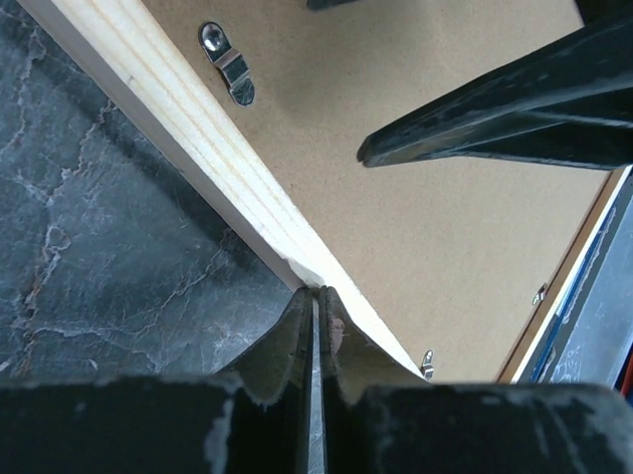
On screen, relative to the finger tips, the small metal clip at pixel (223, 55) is higher.
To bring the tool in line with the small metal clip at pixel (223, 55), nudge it left.
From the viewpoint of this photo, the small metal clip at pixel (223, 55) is 113 mm away.
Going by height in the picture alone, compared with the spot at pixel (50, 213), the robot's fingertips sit lower.
